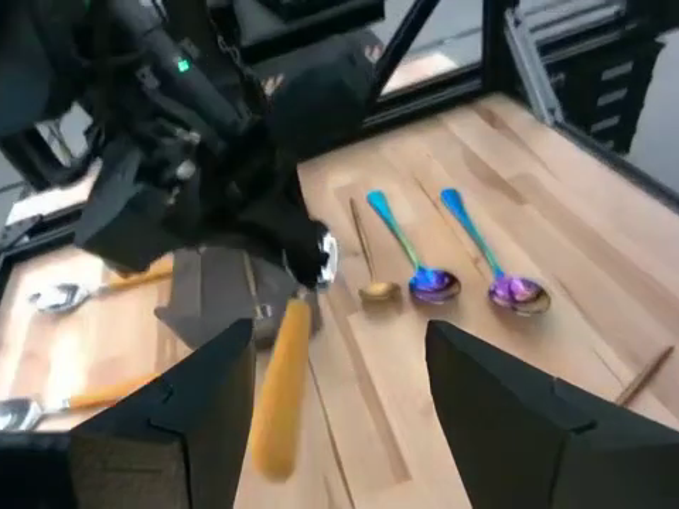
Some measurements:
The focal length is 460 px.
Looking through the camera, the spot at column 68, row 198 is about 67.2cm away.
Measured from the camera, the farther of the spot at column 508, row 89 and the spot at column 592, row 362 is the spot at column 508, row 89.
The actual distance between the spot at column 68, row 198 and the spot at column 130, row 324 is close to 32.0cm.
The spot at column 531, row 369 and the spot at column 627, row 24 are 77.4cm apart.
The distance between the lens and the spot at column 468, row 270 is 44.4cm.
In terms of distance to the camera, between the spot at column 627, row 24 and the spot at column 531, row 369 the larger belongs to the spot at column 627, row 24.
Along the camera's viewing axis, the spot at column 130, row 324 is 47.5cm out.
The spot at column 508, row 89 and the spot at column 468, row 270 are 33.6cm apart.
